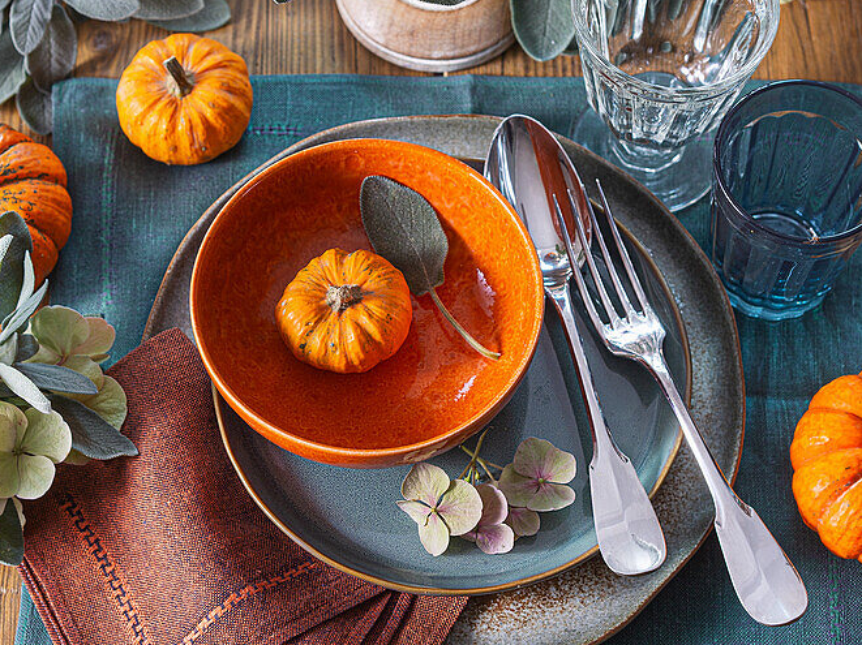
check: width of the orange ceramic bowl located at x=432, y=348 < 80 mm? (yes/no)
No
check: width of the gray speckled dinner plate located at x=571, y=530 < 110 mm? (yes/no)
No
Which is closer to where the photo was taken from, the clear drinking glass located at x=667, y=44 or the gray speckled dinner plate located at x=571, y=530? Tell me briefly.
The gray speckled dinner plate sits closer.
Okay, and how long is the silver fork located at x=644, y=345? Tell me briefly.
Somewhere around 188 mm.
